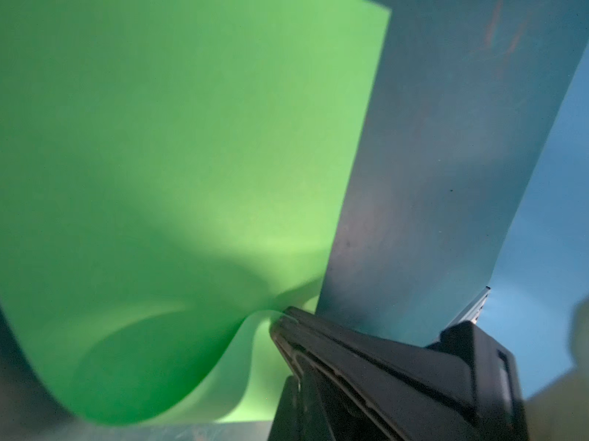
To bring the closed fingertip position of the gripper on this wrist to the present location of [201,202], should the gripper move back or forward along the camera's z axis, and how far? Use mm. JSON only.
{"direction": "back", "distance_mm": 19}

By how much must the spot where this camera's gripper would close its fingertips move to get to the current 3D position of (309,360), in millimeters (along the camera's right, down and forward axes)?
(4, -1, 6)

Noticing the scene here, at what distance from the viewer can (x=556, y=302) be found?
1.375 ft

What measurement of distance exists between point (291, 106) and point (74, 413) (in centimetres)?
11.1

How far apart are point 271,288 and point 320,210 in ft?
0.123

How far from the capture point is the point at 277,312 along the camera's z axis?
0.364 feet

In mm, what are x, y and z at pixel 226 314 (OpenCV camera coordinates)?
(-26, 34, 93)

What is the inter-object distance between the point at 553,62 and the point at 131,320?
1.355 feet

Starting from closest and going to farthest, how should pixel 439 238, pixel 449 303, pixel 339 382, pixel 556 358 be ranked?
pixel 339 382 → pixel 439 238 → pixel 449 303 → pixel 556 358

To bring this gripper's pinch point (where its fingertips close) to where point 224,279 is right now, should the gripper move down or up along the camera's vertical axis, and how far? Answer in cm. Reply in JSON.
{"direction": "up", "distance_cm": 3.5}

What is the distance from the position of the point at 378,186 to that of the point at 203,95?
10.0cm

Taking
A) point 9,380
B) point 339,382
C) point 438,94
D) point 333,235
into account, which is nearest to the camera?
point 9,380

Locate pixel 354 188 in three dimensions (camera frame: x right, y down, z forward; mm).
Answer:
(30, -14, 123)

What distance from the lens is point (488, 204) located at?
29.4cm

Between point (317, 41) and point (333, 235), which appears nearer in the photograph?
point (317, 41)

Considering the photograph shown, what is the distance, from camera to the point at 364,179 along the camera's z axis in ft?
0.410

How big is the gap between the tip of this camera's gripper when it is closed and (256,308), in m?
0.028

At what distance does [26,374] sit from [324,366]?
3.54 inches

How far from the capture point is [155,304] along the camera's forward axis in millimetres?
75

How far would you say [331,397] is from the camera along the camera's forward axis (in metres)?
0.096

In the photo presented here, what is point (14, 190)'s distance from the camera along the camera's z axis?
0.051 m

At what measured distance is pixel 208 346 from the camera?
93mm

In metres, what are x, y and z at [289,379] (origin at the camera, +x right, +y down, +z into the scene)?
(-0.002, 0.052, 0.084)

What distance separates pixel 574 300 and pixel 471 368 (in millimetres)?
493

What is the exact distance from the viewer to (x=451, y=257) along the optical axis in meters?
0.272

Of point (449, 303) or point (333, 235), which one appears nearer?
point (333, 235)

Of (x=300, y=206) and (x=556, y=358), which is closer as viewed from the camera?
(x=300, y=206)
